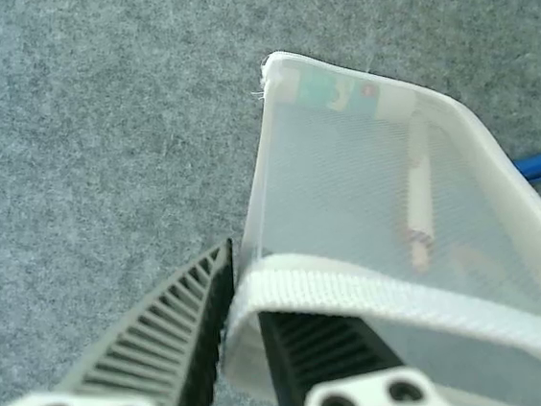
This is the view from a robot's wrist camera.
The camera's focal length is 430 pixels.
### Between the point at <309, 35> and the point at <131, 266>, what's the distance?
A: 17.8 centimeters B: 12.1 centimeters C: 8.3 centimeters
A: 17.8 centimeters

### Between the point at <217, 109> and the point at <235, 164>, what's the distance?
A: 8.5 centimeters B: 5.4 centimeters C: 3.5 centimeters D: 13.2 centimeters
C: 3.5 centimeters

### Between the point at <5, 33> and the point at <131, 59>, what's the distance?
A: 7.7 centimeters B: 4.8 centimeters C: 1.9 centimeters D: 3.0 centimeters
A: 7.7 centimeters

### What's the depth to the point at <131, 266>?
A: 26.9 centimeters B: 17.3 centimeters C: 7.1 centimeters D: 11.0 centimeters
A: 26.9 centimeters

